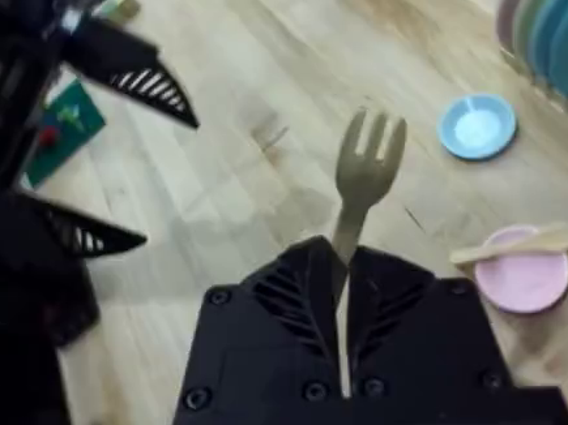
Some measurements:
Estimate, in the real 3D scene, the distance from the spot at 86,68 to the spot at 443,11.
Roughly 430 mm.
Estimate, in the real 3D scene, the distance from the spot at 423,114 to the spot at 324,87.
Roughly 147 mm.
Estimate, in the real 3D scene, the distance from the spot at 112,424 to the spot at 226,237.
Roughly 241 mm.
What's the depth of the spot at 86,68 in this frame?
Maybe 350 mm.
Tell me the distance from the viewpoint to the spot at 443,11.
The camera is 574 mm from the spot at 443,11.
